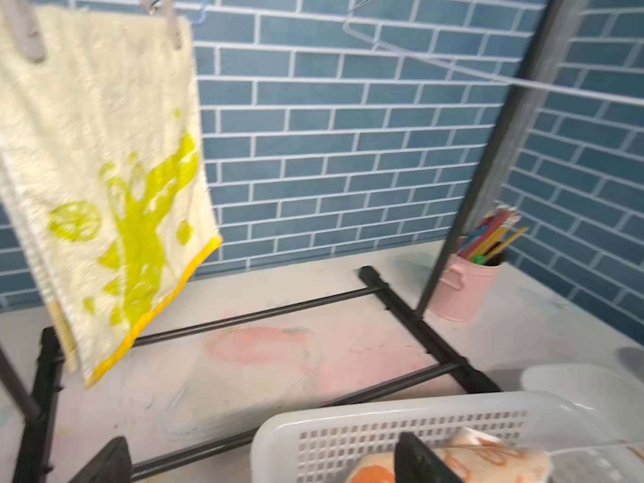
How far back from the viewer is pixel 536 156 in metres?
0.829

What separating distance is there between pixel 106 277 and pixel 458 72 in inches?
29.50

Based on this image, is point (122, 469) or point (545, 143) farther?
point (545, 143)

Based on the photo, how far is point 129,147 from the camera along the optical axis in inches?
9.46

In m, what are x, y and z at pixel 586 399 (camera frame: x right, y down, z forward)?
(0.353, 0.204, 0.501)

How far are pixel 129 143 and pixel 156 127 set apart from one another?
0.044 meters

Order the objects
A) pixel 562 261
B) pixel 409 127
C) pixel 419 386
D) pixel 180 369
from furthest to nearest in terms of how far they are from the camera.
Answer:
pixel 562 261
pixel 409 127
pixel 419 386
pixel 180 369

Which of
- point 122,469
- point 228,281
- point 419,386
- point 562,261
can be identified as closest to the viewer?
point 122,469

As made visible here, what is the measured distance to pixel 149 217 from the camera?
0.278m

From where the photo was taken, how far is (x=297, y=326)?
525 millimetres

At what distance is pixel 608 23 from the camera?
0.714 m

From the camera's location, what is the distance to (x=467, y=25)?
2.228 ft

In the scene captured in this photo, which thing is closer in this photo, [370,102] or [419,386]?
[419,386]

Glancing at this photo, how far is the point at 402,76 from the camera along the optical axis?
65.9 cm

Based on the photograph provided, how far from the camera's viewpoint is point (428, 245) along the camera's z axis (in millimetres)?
854

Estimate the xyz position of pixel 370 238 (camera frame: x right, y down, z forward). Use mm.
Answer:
(112, -2, 829)

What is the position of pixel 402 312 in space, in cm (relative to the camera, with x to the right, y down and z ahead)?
(13.1, 11.6, 57.4)

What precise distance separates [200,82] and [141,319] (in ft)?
1.147

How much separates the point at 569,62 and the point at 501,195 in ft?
0.893

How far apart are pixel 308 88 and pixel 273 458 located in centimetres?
52.0

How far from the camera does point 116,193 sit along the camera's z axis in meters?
0.229

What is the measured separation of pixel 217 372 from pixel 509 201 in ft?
2.619

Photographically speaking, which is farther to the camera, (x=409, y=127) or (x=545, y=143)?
(x=545, y=143)
